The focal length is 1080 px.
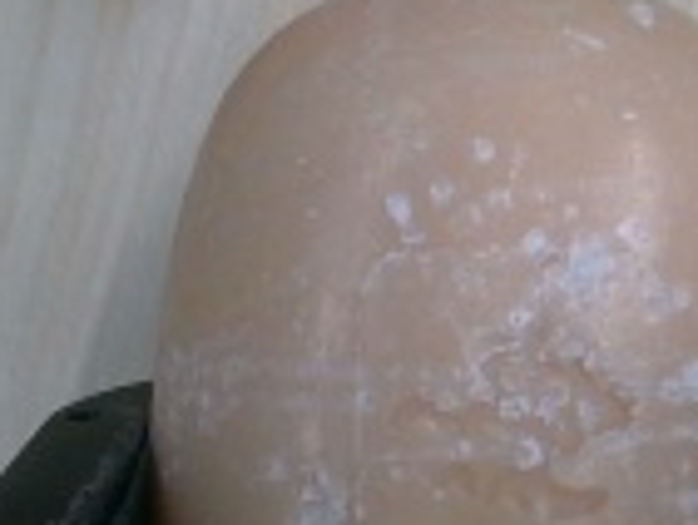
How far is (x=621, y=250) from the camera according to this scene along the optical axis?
0.073 meters

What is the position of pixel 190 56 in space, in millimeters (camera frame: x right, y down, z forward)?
(-19, -25, 136)

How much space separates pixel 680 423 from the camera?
0.237 ft

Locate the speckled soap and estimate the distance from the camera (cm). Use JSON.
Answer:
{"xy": [502, 492], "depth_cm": 7.0}

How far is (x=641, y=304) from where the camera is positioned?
0.238 feet

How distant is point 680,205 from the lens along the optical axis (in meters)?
0.075

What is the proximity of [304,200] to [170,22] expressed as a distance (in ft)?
0.221

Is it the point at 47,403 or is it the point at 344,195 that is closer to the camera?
the point at 344,195

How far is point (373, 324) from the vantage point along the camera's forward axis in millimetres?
73

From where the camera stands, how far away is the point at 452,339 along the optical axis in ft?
0.236

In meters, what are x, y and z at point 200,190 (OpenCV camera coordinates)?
(-0.011, -0.005, 0.085)

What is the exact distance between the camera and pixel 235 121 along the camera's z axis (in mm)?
85

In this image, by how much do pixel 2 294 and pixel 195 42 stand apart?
39 mm

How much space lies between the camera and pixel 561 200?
0.074m

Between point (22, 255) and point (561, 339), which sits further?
point (22, 255)

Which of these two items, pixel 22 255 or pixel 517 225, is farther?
pixel 22 255

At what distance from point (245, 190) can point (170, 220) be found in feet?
0.182
